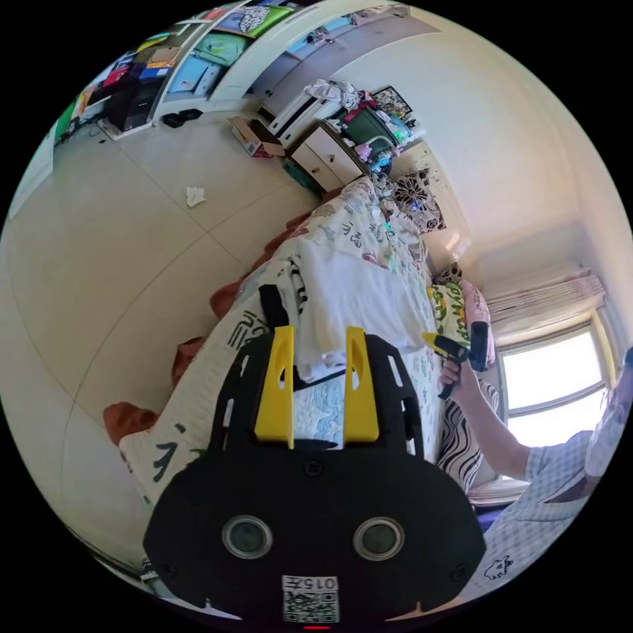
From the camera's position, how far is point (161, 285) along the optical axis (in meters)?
0.54

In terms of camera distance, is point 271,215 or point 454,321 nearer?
point 271,215

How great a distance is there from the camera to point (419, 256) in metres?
1.41

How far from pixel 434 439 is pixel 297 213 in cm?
184.7

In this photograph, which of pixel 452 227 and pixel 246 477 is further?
pixel 452 227

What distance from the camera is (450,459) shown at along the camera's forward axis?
0.90 metres

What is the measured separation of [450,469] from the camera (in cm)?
84.3

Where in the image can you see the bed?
[198, 395]

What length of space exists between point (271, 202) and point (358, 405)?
4.213 ft

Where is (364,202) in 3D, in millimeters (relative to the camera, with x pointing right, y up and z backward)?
(262, 713, -941)

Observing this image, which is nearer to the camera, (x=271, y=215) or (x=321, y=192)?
(x=271, y=215)

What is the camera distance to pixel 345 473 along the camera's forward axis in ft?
0.15

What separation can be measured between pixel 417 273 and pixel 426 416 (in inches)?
42.02

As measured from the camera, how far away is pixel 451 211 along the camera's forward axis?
58.74 inches

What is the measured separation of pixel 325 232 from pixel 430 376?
41.04 inches

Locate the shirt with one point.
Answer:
(356,297)

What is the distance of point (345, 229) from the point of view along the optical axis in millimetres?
698

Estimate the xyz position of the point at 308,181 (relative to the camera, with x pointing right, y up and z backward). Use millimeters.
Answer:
(-106, 1217, -1315)

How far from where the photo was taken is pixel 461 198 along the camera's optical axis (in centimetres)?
135.7
